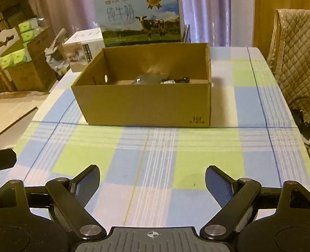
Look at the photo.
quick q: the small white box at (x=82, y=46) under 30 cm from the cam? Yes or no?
no
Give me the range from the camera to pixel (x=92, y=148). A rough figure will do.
approx. 52 cm
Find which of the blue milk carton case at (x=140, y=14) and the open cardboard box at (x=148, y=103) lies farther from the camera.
the blue milk carton case
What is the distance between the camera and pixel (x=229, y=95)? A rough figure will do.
approx. 59 cm
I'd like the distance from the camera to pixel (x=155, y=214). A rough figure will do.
approx. 37 cm
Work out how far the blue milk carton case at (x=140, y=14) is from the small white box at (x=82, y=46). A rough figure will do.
approx. 27 cm
